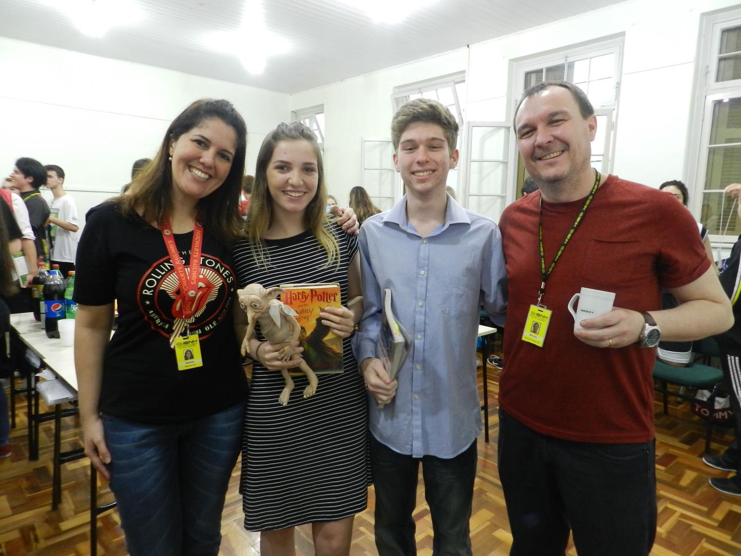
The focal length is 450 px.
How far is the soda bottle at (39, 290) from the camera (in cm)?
293.6
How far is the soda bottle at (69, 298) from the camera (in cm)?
288.9
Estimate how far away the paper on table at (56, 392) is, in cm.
219.1
